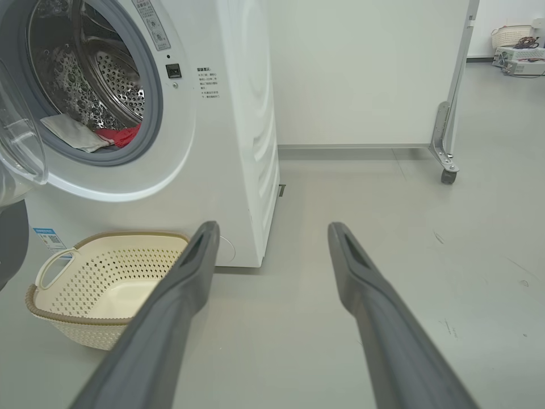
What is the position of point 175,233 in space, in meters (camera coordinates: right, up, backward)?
(-0.210, -0.062, -0.594)

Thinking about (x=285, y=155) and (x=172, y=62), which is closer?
(x=172, y=62)

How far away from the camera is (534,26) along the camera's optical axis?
2.370m

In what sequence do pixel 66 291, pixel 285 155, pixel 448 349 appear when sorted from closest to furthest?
pixel 448 349, pixel 66 291, pixel 285 155

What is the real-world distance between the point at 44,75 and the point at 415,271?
878mm

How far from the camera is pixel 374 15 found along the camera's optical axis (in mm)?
867

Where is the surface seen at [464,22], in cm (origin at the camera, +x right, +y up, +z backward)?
(57.0, 54.0, -85.9)

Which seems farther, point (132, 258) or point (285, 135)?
point (285, 135)

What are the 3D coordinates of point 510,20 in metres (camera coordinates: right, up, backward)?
(1.984, 1.538, -2.383)

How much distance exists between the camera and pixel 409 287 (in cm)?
56.2

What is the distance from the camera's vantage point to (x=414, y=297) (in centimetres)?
53.7

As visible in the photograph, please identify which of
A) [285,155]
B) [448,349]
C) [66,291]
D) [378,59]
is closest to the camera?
[448,349]

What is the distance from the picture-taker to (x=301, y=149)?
3.521 feet

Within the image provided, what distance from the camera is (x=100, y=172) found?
56.4 centimetres

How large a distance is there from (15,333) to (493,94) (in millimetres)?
2401

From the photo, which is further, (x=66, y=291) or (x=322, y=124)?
(x=322, y=124)

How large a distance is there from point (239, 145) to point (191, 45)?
158mm

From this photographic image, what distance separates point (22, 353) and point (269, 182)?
0.661 m

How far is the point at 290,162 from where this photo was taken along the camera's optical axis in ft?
3.774

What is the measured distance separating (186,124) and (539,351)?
0.687 metres

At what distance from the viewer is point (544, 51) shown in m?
2.180

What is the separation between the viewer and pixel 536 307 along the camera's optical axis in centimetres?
49.2

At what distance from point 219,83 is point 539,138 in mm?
1334
